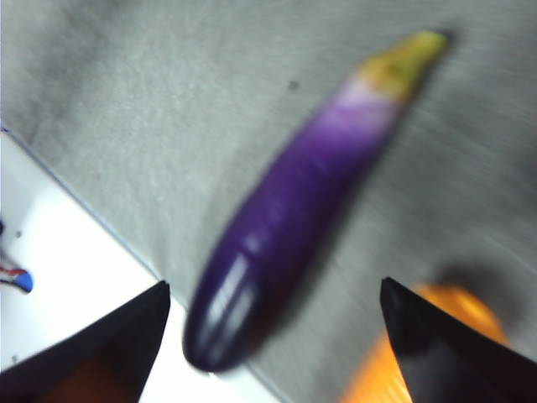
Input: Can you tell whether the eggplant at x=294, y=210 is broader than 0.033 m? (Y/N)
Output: Y.
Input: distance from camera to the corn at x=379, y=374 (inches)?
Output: I'd say 6.5 in.
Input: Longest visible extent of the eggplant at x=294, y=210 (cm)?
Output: Probably 18.8 cm.
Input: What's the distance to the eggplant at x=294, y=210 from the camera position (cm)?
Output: Somewhere near 19.1 cm.
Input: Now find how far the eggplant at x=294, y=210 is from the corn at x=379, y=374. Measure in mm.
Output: ~83 mm
